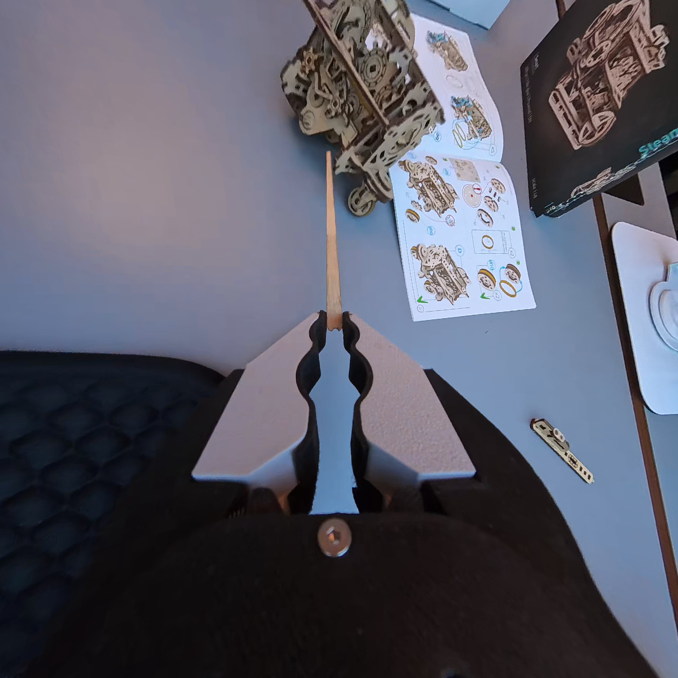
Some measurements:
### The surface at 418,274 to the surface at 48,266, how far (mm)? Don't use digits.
Two hundred thirty-one millimetres

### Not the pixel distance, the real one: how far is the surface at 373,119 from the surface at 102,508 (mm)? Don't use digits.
Two hundred forty-seven millimetres

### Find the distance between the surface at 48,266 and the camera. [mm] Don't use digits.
One hundred forty-seven millimetres

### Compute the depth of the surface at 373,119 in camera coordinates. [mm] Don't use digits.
One hundred seventy-three millimetres

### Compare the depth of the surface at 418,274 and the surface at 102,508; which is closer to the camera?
The surface at 102,508

